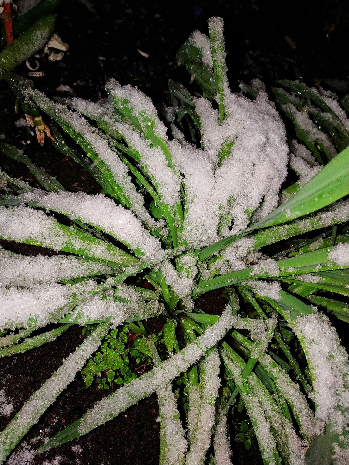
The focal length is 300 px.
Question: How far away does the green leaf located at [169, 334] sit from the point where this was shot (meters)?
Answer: ~0.313 m

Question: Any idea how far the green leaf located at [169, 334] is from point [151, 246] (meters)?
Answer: ~0.100 m

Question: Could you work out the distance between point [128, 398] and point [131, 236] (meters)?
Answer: ~0.141 m

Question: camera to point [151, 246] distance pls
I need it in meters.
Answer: ~0.288 m

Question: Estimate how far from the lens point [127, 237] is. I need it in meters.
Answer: ~0.281 m

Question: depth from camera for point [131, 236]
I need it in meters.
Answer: ~0.282 m

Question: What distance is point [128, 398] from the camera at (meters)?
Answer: ~0.252 m

